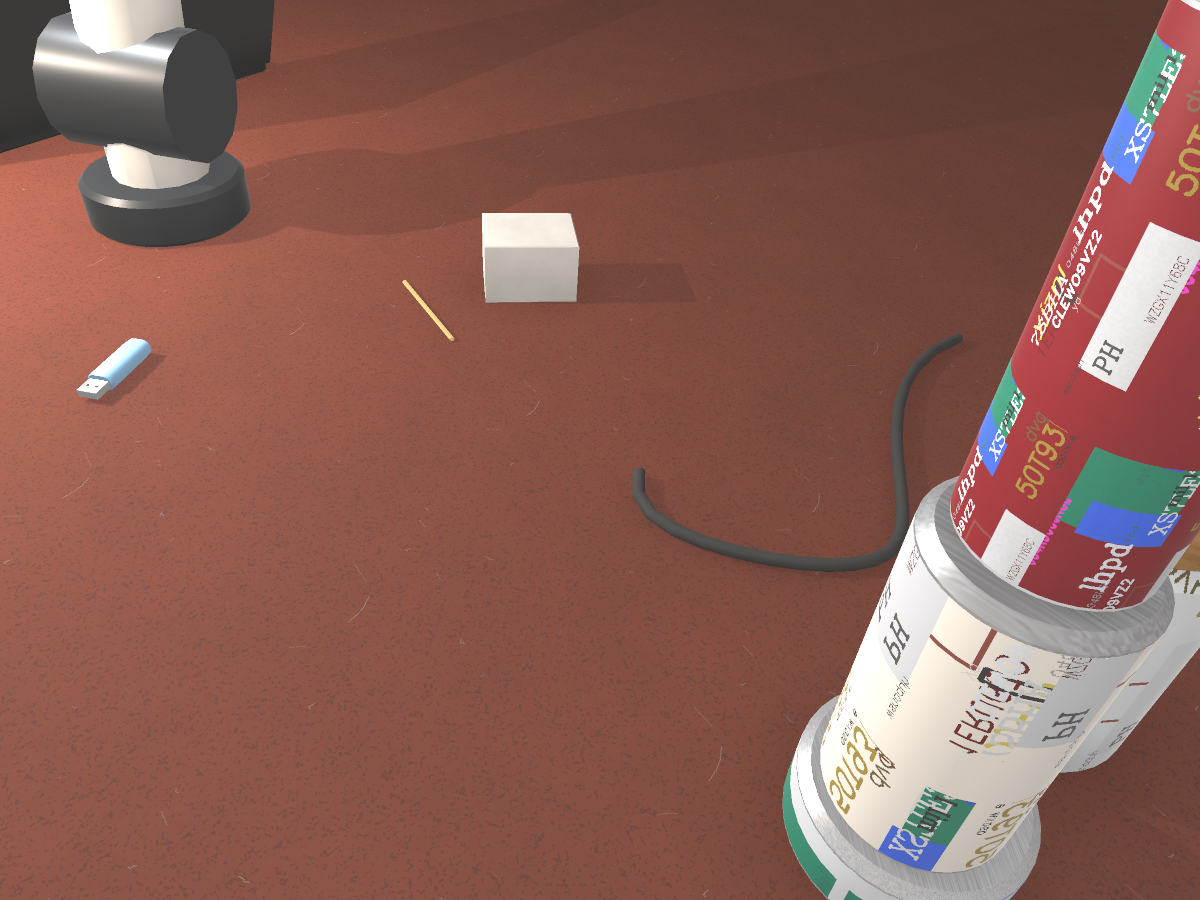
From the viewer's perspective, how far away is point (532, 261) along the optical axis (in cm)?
59.1

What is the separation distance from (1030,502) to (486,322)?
433mm

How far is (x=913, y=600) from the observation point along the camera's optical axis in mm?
239

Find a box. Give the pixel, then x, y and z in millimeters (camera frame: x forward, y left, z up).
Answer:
(529, 257), at (589, 47, 128)

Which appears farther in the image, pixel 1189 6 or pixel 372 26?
pixel 372 26

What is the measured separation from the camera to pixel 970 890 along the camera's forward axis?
28.6 cm

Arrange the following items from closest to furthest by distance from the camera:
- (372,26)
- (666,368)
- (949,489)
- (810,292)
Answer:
1. (949,489)
2. (666,368)
3. (810,292)
4. (372,26)

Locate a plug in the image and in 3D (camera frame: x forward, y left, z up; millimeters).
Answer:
(115,369), at (507, 276, 46)

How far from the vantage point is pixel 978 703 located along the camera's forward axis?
232 millimetres

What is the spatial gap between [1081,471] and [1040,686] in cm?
6.2

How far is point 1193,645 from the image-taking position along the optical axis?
12.10 inches

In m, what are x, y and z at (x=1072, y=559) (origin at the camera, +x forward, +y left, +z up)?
(0.204, -0.108, -0.025)

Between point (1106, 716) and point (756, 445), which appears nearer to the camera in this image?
point (1106, 716)

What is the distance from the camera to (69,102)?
58.4 cm

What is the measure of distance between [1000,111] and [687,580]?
82.2 centimetres

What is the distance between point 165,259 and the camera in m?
0.623

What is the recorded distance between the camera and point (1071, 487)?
0.195 metres

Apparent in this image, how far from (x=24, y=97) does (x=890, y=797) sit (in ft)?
2.683

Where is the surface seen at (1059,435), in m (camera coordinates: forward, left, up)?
(0.192, -0.099, 0.003)
